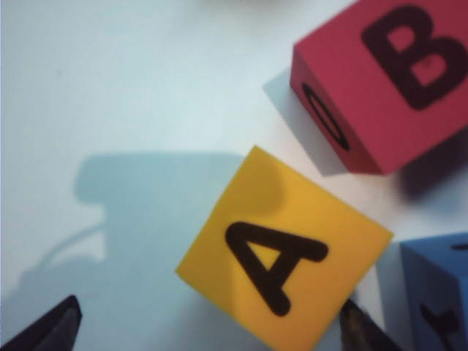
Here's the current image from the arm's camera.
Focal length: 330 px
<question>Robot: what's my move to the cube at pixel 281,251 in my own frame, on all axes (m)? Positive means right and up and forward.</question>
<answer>[0.022, 0.009, 0.014]</answer>
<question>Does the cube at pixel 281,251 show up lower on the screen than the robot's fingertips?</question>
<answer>no</answer>
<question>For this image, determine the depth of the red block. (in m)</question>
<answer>0.099</answer>
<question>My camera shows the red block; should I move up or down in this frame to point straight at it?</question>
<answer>up</answer>
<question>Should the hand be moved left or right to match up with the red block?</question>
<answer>right</answer>
